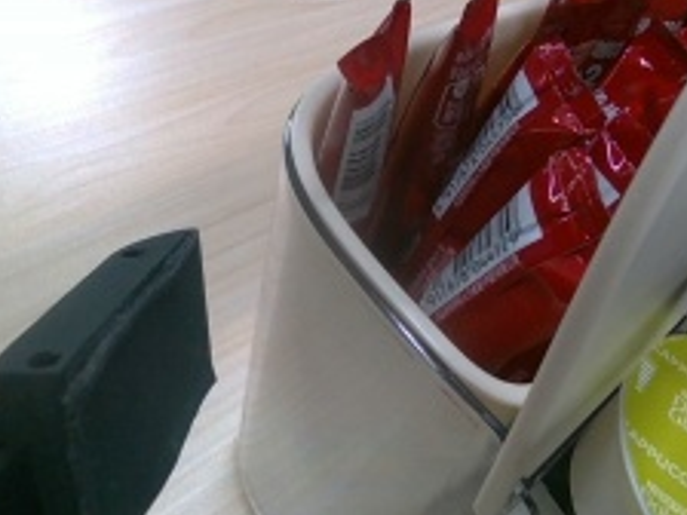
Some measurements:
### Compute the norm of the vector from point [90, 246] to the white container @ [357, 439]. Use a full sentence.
The straight-line distance between point [90, 246] and the white container @ [357, 439] is 165 millimeters.

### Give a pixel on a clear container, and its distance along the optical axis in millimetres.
This image doesn't seem to have a clear container in it.

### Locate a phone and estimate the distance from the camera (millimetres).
I can't find the phone in this picture.

